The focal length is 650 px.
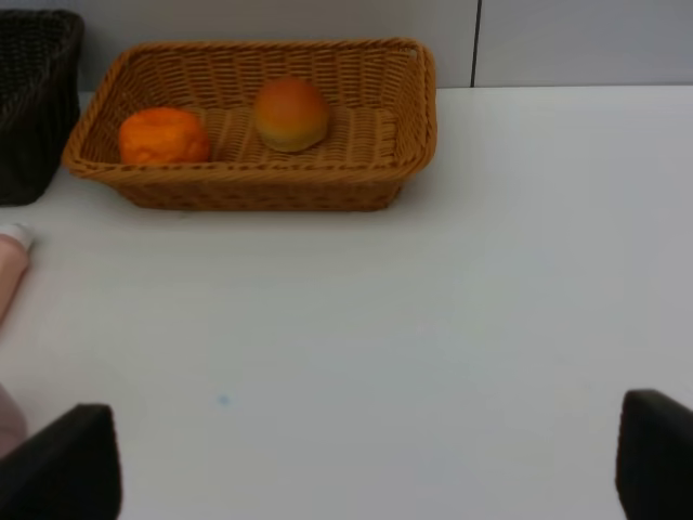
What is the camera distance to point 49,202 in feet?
1.898

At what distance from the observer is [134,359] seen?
457mm

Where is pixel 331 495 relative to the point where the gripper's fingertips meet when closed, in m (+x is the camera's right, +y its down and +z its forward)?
(-0.012, 0.103, 0.261)

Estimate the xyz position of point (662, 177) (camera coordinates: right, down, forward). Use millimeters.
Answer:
(263, -74, 547)

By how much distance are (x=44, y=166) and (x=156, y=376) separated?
0.240m

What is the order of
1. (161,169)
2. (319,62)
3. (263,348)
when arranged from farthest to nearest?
(319,62)
(161,169)
(263,348)

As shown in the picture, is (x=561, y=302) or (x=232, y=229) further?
(x=232, y=229)

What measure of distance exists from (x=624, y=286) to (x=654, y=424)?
15.57 inches

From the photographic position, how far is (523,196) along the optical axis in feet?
1.780

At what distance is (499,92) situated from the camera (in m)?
0.646

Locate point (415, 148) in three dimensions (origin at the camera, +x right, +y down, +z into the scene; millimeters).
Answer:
(54, -89, 497)

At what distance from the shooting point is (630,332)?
44.4 centimetres

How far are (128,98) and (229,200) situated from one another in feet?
0.508

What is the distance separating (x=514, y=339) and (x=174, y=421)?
23.2cm

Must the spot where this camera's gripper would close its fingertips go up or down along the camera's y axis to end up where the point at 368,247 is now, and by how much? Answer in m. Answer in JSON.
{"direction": "up", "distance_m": 0.045}

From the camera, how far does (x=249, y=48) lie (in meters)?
0.604

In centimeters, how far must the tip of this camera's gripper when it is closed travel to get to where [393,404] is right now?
30.6

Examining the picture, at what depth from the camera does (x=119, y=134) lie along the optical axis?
52.6cm

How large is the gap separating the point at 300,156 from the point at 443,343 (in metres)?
0.230

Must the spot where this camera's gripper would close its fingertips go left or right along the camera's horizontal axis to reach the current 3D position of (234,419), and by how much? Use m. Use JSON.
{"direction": "left", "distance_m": 0.075}

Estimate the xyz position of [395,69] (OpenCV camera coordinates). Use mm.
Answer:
(47, -181, 607)

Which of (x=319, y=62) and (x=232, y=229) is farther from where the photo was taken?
(x=319, y=62)

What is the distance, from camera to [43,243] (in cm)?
54.3

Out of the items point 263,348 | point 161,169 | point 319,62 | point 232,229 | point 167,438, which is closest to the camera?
point 167,438

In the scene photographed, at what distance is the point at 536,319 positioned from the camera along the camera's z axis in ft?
1.498

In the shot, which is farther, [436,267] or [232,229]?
[232,229]

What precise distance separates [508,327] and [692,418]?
0.356m
